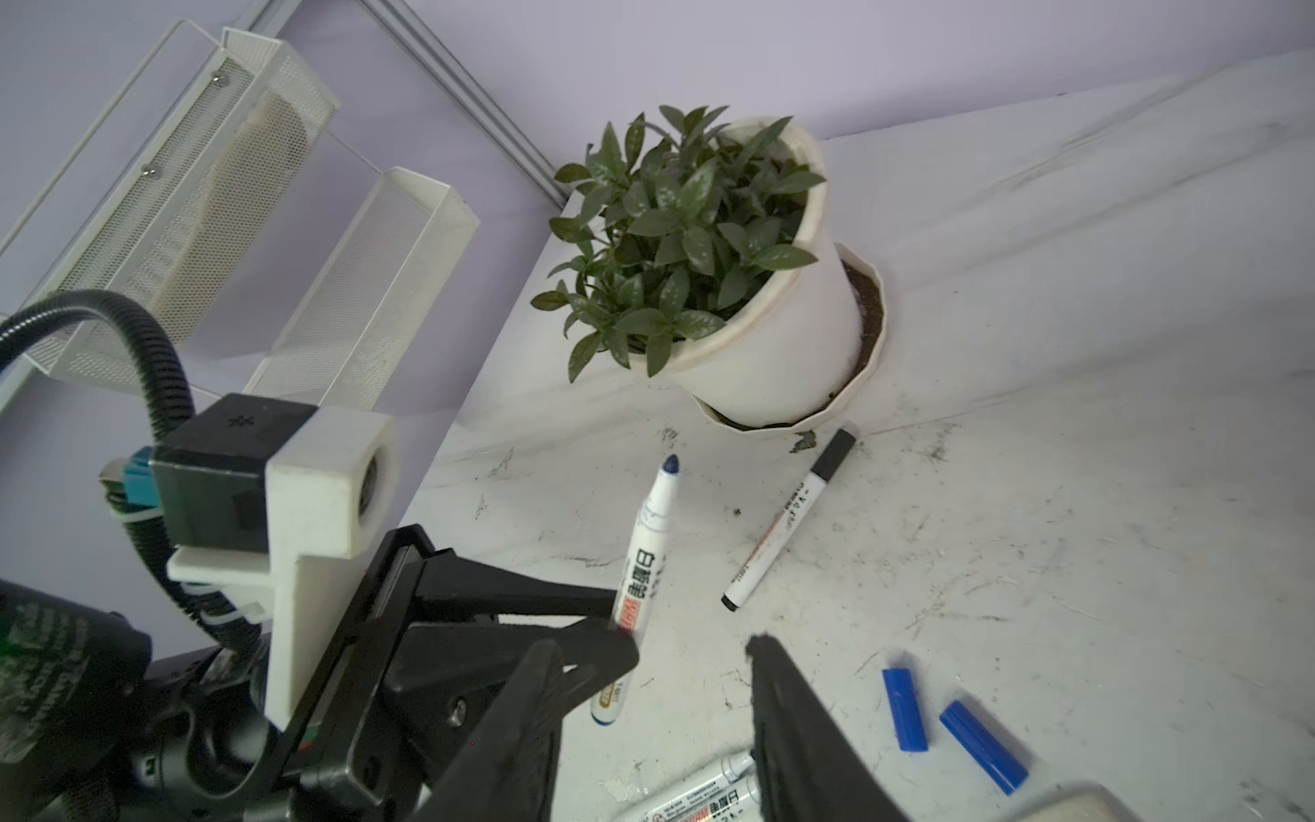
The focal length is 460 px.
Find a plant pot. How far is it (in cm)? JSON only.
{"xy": [769, 369], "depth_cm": 28.0}
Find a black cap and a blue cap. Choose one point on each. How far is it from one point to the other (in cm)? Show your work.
Black cap: at (842, 440), depth ≈ 30.9 cm
Blue cap: at (961, 723), depth ≈ 22.1 cm
Gap in the image plane ≈ 12.1 cm
Depth gap = 30.9 - 22.1 = 8.8 cm
Straight-line distance = sqrt(gap in the image plane^2 + depth gap^2) = sqrt(12.1^2 + 8.8^2) = 15.0 cm
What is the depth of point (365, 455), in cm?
12.3
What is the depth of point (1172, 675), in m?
0.195
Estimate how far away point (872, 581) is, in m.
0.276
